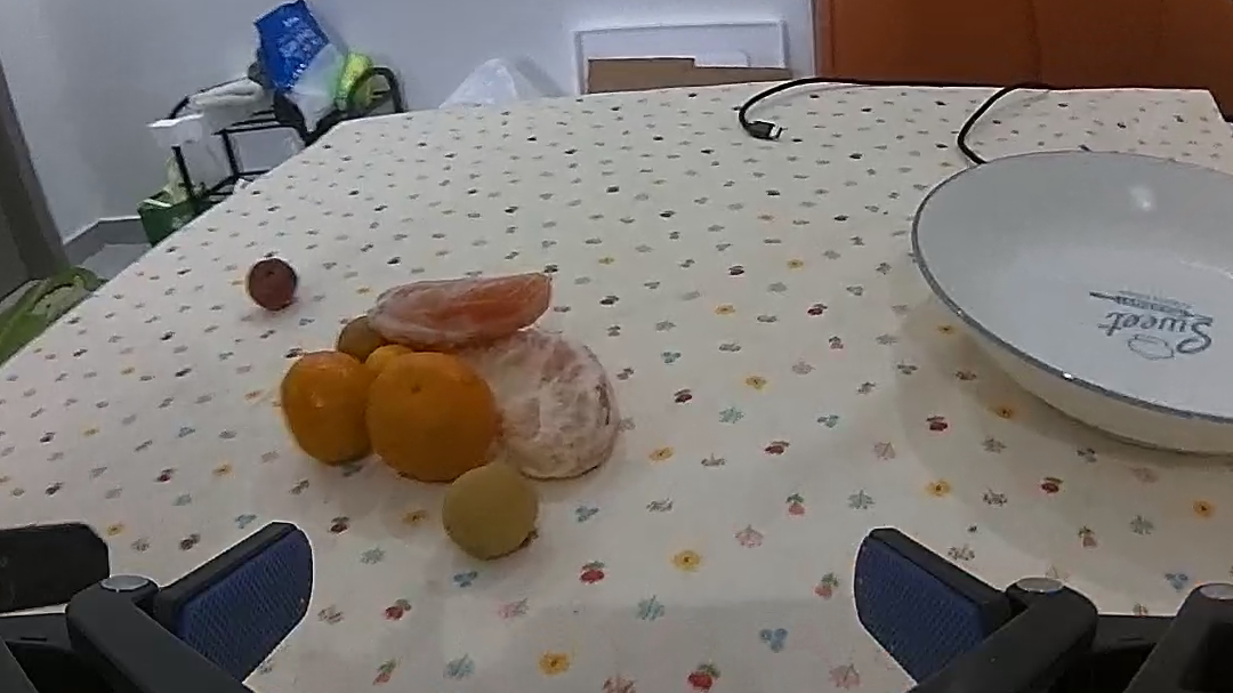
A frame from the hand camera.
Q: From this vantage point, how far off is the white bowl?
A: 0.288 m
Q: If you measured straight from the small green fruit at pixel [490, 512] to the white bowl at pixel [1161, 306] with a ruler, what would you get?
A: 0.272 m
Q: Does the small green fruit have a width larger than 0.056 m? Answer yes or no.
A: No
